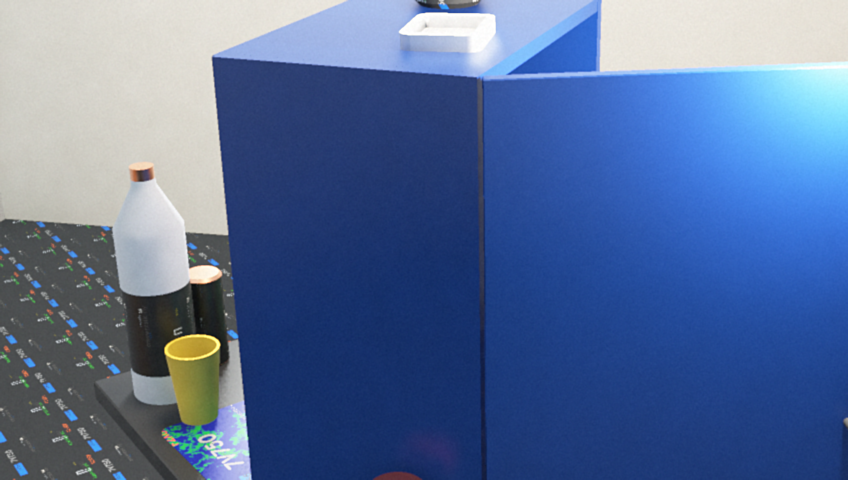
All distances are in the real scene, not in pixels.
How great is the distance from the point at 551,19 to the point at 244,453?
2.101 feet

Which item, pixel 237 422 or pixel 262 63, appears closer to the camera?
pixel 262 63

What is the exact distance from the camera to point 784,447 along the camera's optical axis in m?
1.093

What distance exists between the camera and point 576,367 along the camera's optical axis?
105.2cm

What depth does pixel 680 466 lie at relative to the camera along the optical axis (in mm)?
1095

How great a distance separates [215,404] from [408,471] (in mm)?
448

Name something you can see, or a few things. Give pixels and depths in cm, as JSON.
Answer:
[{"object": "cup", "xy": [195, 377], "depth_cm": 146.7}, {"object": "bottle", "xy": [152, 283], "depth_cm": 148.9}]

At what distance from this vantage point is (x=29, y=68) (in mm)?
4292

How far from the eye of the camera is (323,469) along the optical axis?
3.845ft

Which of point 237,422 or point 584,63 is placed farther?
point 237,422

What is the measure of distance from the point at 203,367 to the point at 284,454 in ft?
1.032

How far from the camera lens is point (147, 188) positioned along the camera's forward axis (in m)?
1.474

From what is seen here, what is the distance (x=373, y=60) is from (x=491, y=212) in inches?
6.57

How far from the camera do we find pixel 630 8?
12.058ft

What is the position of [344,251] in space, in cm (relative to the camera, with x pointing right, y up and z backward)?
(-7.1, -1.0, -107.1)

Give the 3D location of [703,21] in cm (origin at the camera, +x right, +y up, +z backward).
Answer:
(84.8, 66.3, -363.4)

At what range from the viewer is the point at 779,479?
1.105m

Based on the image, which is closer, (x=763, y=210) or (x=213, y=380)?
(x=763, y=210)
